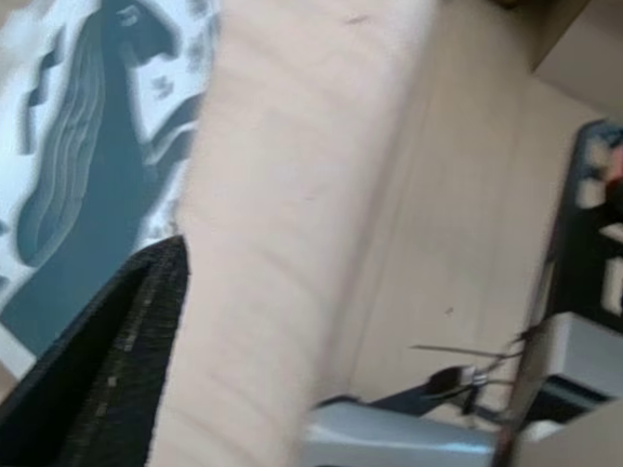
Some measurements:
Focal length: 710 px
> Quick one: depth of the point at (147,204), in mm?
About 237 mm
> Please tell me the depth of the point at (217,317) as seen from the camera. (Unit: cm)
About 24.7 cm
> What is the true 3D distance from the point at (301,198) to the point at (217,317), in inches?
About 2.5 in
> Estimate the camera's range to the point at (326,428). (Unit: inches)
About 29.1 in
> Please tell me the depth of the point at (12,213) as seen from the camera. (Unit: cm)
About 16.9 cm
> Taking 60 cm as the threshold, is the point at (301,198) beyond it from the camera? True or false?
False
